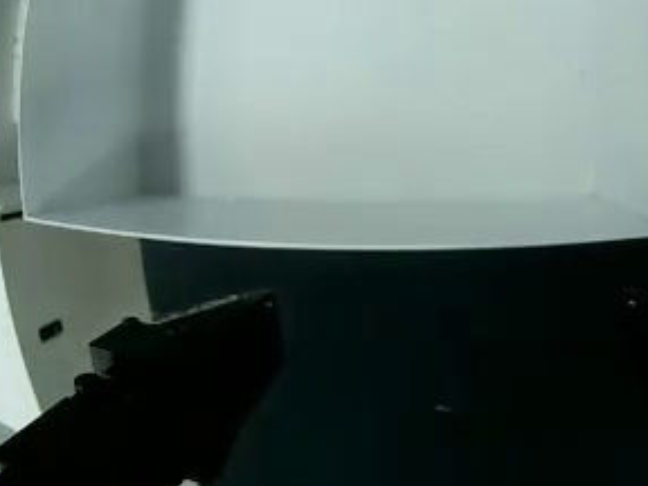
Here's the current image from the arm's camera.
Query: Estimate the camera's range to the surface at (x=397, y=352).
[a] 0.374 meters
[b] 0.194 meters
[c] 0.100 meters
Result: [a] 0.374 meters
Query: What's the distance to the surface at (x=345, y=376) from the camera position?
[a] 0.163 meters
[b] 0.391 meters
[c] 0.253 meters
[d] 0.605 meters
Result: [b] 0.391 meters
Query: For the surface at (x=419, y=439) and the surface at (x=64, y=136), which is farther from the camera?
[a] the surface at (x=64, y=136)
[b] the surface at (x=419, y=439)
Result: [b] the surface at (x=419, y=439)
